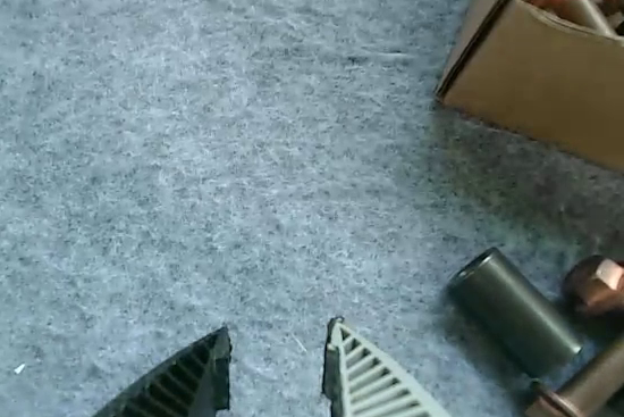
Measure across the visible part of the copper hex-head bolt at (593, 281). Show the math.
Real span ≈ 1.7 cm
Edge pixels: (593, 256), (593, 315)
Span in the image = 315 − 256 = 59 px
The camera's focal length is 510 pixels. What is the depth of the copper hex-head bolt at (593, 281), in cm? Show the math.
Depth = focal length × real span / span in the image = 510 × 1.7 / 59 = 14.7 cm
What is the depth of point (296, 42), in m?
0.169
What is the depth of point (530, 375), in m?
0.141
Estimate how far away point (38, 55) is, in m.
0.168
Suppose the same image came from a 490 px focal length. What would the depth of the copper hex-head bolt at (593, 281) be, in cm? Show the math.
Depth = focal length × real span / span in the image = 490 × 1.7 / 59 = 14.1 cm
